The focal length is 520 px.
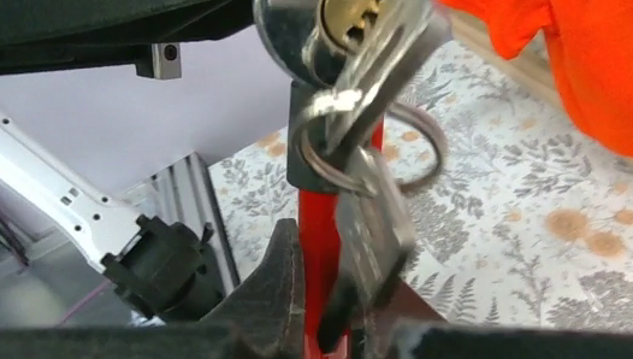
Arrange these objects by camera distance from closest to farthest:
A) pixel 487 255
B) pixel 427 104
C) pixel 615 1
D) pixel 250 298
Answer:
pixel 250 298
pixel 615 1
pixel 487 255
pixel 427 104

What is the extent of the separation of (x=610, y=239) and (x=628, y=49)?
18.6 centimetres

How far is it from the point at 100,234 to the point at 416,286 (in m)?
0.310

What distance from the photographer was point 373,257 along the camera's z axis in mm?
88

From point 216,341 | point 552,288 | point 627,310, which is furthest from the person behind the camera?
point 552,288

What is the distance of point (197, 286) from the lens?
1.808 feet

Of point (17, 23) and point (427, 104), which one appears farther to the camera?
point (427, 104)

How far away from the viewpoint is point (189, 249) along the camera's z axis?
20.25 inches

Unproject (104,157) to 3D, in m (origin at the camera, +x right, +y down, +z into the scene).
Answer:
(-0.318, -0.034, 0.789)

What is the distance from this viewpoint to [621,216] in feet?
1.639

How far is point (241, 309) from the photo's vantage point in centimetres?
8.6

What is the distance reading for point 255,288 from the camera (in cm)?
9.6

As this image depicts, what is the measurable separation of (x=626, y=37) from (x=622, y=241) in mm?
196

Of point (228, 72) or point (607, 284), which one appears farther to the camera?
point (228, 72)

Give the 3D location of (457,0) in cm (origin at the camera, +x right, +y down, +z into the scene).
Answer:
(12.5, -15.8, 45.2)

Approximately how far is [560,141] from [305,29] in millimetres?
563

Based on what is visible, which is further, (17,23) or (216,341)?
(17,23)

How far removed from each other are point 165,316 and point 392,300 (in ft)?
1.632

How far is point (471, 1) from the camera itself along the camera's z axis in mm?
443

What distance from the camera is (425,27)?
0.274ft

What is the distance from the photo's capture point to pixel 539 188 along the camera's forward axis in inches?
21.88

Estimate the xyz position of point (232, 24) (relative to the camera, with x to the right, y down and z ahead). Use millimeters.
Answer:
(-28, -53, 177)

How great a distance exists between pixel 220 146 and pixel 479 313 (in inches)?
19.85
